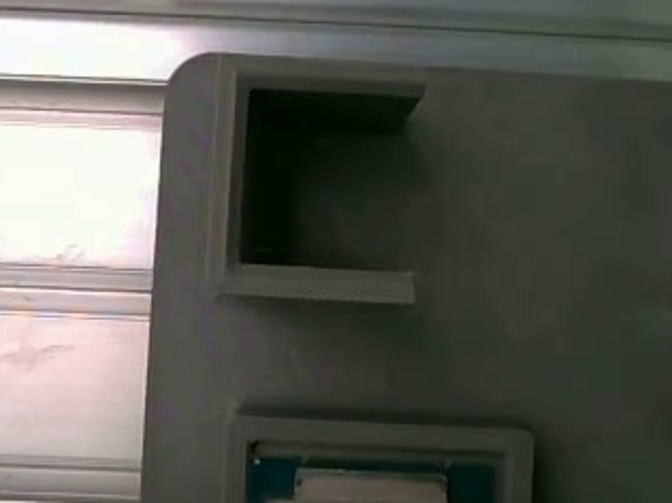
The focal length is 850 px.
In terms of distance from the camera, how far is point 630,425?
0.572ft

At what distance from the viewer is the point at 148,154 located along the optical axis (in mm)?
176

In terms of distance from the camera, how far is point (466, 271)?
17.3 cm

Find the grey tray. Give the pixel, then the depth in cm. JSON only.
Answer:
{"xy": [592, 327], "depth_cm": 17.4}

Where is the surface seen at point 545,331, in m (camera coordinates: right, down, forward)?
(0.042, 0.016, 0.173)

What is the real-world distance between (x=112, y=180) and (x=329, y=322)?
5.4cm

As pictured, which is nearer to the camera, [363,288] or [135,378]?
[363,288]

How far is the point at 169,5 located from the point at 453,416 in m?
0.104

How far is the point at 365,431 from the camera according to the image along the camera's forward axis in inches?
6.34

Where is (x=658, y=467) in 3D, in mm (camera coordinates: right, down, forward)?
(65, 44, 175)

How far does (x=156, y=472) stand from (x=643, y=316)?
103mm

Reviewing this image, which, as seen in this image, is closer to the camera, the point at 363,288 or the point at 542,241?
the point at 363,288

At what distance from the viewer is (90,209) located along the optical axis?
176 mm

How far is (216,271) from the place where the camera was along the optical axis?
0.131 m

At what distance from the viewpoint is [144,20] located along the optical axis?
17.7 cm

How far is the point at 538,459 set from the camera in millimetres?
173

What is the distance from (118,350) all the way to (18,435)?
1.08 inches
